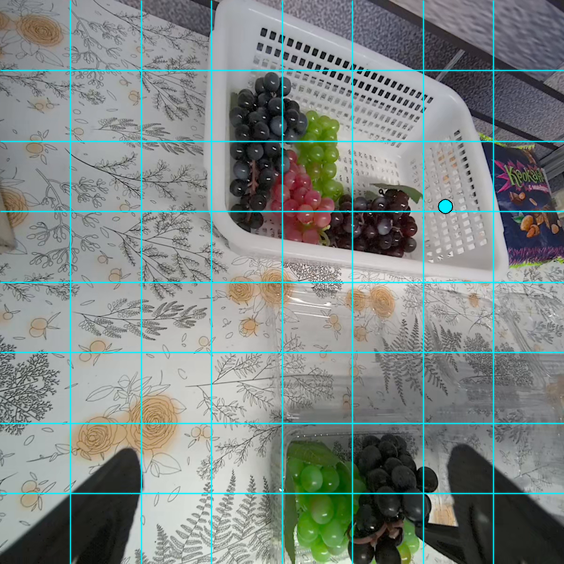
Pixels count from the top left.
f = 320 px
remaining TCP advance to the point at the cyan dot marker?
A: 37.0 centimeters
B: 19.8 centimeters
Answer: A: 37.0 centimeters
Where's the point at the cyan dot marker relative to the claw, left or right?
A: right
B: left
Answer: A: right
